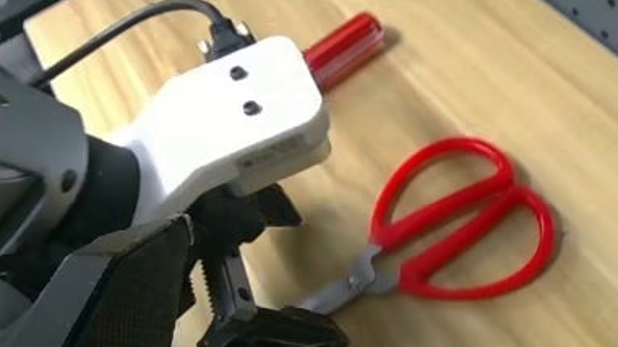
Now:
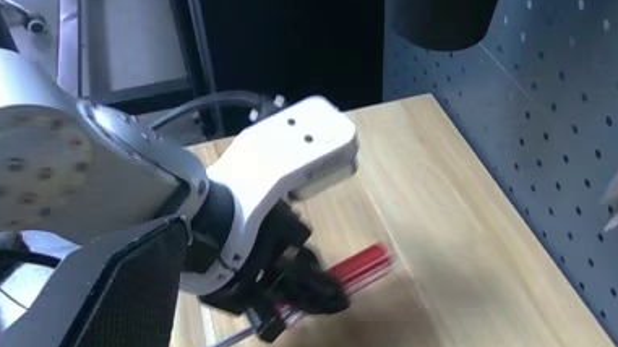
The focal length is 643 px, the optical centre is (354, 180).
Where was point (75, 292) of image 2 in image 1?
on the gripper
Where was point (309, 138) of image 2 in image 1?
moved
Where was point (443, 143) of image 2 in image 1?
out of view
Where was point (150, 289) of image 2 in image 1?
on the gripper
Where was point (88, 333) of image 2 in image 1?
on the gripper
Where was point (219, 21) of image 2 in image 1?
out of view
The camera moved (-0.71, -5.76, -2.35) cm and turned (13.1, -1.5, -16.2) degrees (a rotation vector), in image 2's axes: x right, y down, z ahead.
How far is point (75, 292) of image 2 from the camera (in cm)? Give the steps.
In image 1: it moves with the camera, so can't triangulate
Estimated depth ≈ 7.4 cm
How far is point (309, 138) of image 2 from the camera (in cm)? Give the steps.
In image 1: it moved, so can't triangulate
Estimated depth ≈ 33.3 cm
